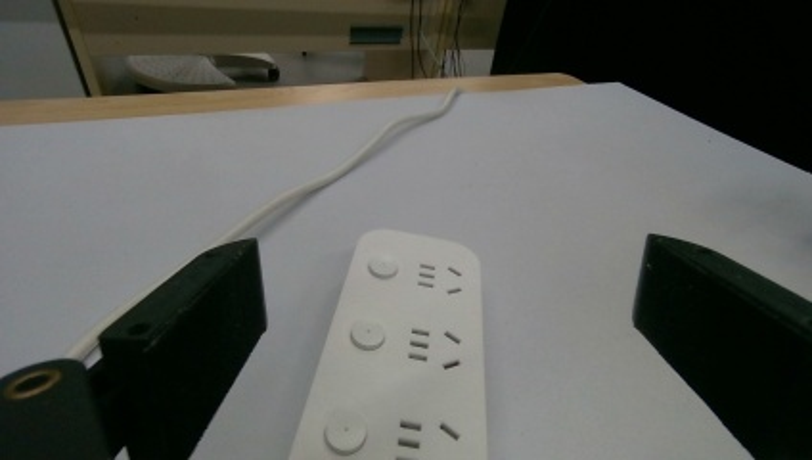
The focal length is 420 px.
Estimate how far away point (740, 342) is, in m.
0.070
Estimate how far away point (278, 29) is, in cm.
129.4
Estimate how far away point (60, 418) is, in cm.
5.1
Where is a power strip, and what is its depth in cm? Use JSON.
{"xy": [395, 401], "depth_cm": 15.5}
